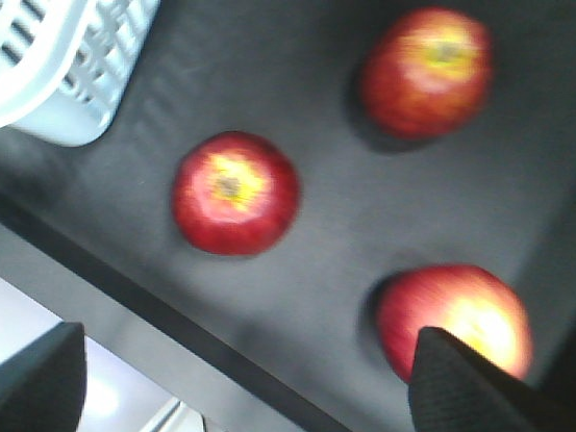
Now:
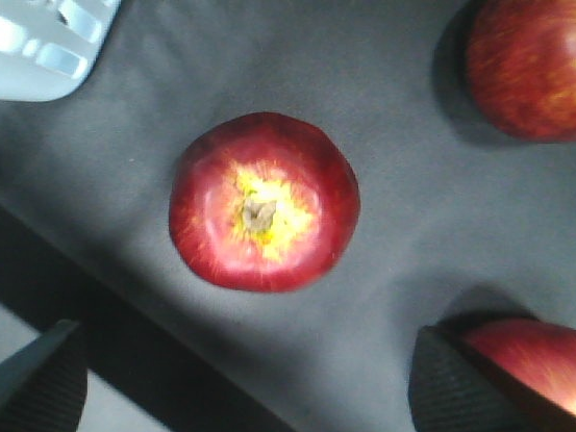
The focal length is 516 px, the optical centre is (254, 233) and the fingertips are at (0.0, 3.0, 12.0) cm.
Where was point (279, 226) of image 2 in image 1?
[244, 190]
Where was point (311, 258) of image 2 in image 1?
[268, 209]
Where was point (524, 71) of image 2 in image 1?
[384, 88]
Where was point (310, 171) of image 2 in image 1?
[262, 154]
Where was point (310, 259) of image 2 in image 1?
[267, 210]
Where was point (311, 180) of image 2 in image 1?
[263, 159]
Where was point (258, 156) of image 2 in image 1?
[227, 148]
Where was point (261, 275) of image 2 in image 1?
[236, 224]
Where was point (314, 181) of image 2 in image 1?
[264, 160]
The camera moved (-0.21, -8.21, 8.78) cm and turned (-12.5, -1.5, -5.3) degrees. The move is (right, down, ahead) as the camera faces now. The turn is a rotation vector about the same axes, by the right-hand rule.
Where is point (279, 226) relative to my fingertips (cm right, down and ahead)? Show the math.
In image 1: (244, 190)
Lens distortion: small
Corrected for the turn = (244, 190) rotated by (12.5, 1.5, 5.3) degrees = (267, 73)
Disparity in y = 73 - 226 = -153 px
Pixels from centre = 73 - 233 = -160 px
Depth = (focal length * move down - pixels from centre * move ahead) / disparity = (516 * (-8.21) - (-160) * 8.78) / (-153) = (-4236.36 - (-1404.8)) / (-153) = -2831.56 / (-153) = 18.5 cm
Right of the camera = (x - centre x) * depth / focal length = (279 - 254) * 18.5 / 516 = 0.9 cm
Down from the camera = (y - centre y) * depth / focal length = (226 - 233) * 18.5 / 516 = -0.3 cm
Offset = (right, down, depth) - fingertips = (0.9, -0.3, 18.5) - (0.0, 3.0, 12.0) = (0.9, -3.3, 6.5) cm
Is that point where the fingertips would close? no
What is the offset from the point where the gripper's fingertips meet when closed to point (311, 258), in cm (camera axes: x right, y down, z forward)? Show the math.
In image 1: (268, 209)
Lens distortion: small
Corrected for the turn = (268, 209) rotated by (12.5, 1.5, 5.3) degrees = (290, 95)
Disparity in y = 95 - 258 = -163 px
Pixels from centre = 95 - 233 = -138 px
Depth = (focal length * move down - pixels from centre * move ahead) / disparity = (516 * (-8.21) - (-138) * 8.78) / (-163) = (-4236.36 - (-1211.64)) / (-163) = -3024.72 / (-163) = 18.6 cm
Right of the camera = (x - centre x) * depth / focal length = (311 - 254) * 18.6 / 516 = 2.1 cm
Down from the camera = (y - centre y) * depth / focal length = (258 - 233) * 18.6 / 516 = 0.9 cm
Offset = (right, down, depth) - fingertips = (2.1, 0.9, 18.6) - (0.0, 3.0, 12.0) = (2.1, -2.1, 6.6) cm
Is that point where the fingertips would close? no
